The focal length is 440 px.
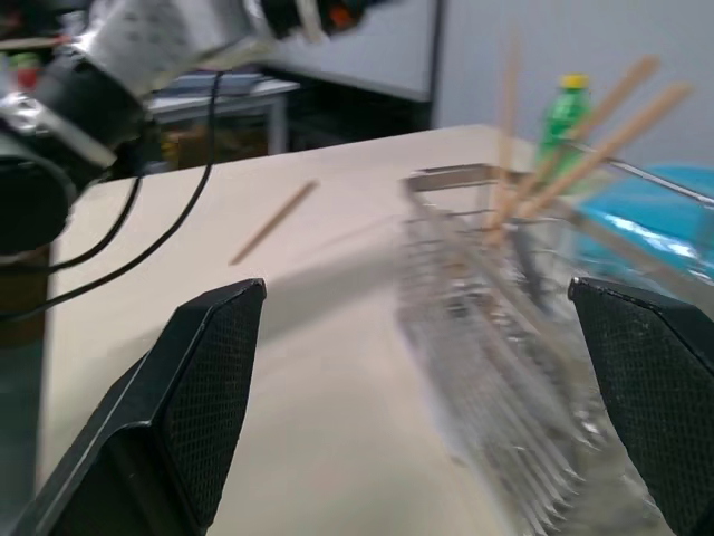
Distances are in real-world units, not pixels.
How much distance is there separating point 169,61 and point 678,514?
0.300m

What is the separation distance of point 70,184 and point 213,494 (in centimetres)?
25.5

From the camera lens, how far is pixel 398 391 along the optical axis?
0.333 metres

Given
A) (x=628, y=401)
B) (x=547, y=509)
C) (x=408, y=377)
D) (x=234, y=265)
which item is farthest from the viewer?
(x=234, y=265)

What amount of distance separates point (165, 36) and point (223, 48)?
0.033 m

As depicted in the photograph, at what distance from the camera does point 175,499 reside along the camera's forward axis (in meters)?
0.061

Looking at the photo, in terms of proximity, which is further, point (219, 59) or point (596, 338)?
point (219, 59)

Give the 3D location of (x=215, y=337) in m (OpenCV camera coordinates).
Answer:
(-0.023, 0.012, 0.073)

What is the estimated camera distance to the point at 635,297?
0.259 feet

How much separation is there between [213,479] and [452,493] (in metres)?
0.235

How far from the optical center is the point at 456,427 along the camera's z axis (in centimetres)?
29.7

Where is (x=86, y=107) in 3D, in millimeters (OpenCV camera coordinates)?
(-156, -92, 253)

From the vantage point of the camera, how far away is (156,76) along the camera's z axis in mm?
265

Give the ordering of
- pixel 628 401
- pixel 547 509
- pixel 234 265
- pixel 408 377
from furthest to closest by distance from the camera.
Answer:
pixel 234 265 > pixel 408 377 > pixel 547 509 > pixel 628 401

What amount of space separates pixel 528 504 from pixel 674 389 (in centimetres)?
21.4

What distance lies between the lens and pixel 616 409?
3.23 inches

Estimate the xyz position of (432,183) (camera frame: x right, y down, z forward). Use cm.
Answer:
(5.5, -5.8, 30.9)

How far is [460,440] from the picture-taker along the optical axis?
0.952ft

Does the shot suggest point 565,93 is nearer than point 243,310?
No

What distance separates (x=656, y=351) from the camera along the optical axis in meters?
0.071

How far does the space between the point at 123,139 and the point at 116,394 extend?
26.2 cm

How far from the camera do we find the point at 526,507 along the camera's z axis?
0.242 meters

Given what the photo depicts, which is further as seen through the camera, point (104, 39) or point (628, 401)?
point (104, 39)
